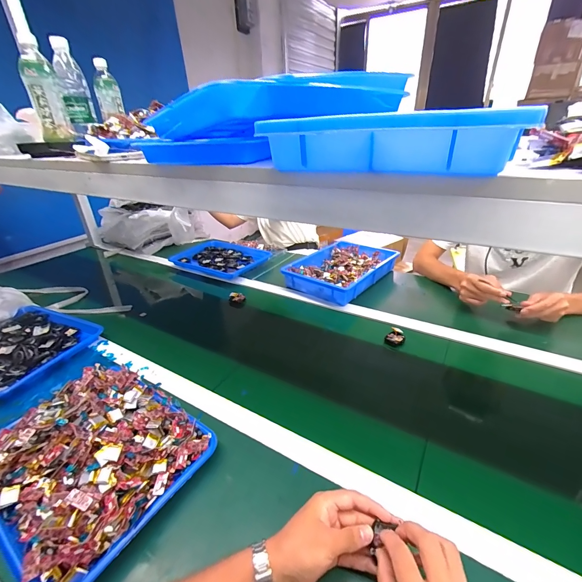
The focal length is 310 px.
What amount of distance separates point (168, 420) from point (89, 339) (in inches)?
14.83

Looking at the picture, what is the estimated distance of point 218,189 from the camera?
374mm

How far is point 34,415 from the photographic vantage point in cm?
48.3

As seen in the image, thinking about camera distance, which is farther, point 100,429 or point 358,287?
point 358,287

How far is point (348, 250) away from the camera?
3.621ft

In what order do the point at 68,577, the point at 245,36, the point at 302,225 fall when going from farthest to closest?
the point at 245,36
the point at 302,225
the point at 68,577

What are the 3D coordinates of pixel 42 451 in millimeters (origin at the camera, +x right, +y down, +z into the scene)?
(-354, 229, 437)

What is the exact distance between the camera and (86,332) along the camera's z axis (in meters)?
0.757

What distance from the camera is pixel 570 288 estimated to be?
0.940 m

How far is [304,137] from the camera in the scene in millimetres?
267

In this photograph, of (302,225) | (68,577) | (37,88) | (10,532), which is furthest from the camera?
(302,225)

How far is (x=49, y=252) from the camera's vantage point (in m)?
1.710

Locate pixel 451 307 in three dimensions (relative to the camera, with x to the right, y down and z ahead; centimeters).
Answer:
(45.3, 4.6, 86.6)

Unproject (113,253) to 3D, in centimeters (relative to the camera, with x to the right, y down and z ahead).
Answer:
(-72.2, -15.2, 125.1)

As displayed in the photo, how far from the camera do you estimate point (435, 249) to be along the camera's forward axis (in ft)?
3.250

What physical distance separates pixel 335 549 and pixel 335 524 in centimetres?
3.5

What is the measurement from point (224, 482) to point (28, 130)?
865mm

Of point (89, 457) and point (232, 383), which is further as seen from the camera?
point (232, 383)

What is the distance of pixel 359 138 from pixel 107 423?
49.5 cm

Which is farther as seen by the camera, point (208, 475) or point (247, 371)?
point (247, 371)

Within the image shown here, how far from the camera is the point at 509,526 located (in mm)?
449

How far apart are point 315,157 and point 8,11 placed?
1229 millimetres

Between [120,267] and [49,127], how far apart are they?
80.7 centimetres
